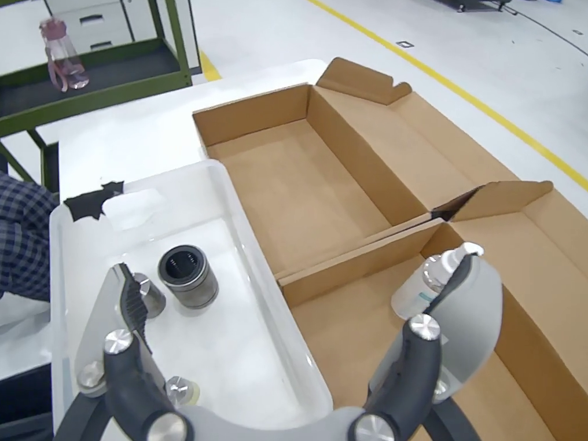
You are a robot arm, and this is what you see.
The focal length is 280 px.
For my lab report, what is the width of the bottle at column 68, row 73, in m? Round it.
0.09
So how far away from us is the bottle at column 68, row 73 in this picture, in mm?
887
